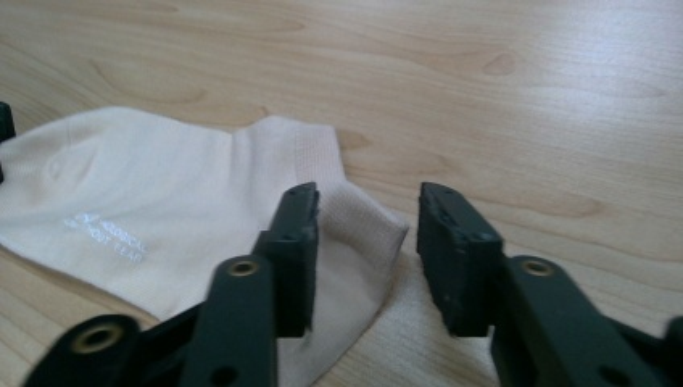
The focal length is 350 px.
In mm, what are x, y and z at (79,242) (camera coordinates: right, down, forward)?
(-94, 18, 125)

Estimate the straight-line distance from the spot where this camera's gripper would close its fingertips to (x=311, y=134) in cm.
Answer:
3.8

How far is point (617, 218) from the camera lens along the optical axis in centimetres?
11.1

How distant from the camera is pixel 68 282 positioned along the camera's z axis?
5.04 inches

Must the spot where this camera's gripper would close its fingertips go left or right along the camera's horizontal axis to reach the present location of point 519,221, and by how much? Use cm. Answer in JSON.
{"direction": "right", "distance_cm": 5.0}

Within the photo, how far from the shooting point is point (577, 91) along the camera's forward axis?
13.9 centimetres

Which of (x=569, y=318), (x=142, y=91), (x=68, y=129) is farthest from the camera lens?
(x=142, y=91)

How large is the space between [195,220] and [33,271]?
0.07 metres

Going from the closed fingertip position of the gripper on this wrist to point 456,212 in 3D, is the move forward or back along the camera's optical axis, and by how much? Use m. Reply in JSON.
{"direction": "back", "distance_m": 0.034}

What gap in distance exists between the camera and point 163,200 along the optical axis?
0.434 feet

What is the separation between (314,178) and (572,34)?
0.449 ft

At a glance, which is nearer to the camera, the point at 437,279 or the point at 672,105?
the point at 437,279

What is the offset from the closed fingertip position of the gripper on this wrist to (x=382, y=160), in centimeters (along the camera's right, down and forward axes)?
(0.8, -1.9, 2.6)

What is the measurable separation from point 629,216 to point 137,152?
19.4 centimetres

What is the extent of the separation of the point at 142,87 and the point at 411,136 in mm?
151

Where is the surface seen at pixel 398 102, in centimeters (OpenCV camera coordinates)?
(2.5, -3.9, 15.2)

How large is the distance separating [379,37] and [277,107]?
64mm

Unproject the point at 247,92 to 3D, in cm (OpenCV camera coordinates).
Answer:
(-4.6, -5.0, 17.3)

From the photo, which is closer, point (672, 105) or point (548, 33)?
point (672, 105)

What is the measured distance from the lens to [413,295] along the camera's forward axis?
106 mm

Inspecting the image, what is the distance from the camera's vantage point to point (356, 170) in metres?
0.14

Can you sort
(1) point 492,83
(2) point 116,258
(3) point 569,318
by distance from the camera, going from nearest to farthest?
(3) point 569,318 → (2) point 116,258 → (1) point 492,83

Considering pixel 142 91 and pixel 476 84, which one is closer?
pixel 476 84

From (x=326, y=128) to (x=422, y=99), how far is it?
4.5 cm

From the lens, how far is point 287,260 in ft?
0.23

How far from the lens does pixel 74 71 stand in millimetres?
213

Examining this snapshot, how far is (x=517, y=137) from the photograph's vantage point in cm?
13.2
